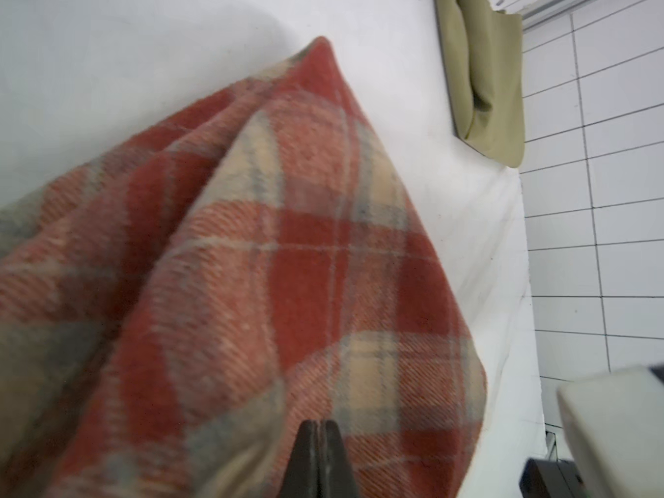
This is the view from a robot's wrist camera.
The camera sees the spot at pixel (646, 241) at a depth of 535 millimeters.
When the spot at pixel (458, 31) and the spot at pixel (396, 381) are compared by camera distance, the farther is the spot at pixel (458, 31).
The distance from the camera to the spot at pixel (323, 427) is 90 millimeters.
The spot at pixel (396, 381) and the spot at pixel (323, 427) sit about 93 millimeters from each other.
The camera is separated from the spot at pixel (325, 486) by 71 millimeters.
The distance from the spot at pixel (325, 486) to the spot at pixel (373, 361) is 98 millimeters.
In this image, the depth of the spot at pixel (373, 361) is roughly 166 millimeters.
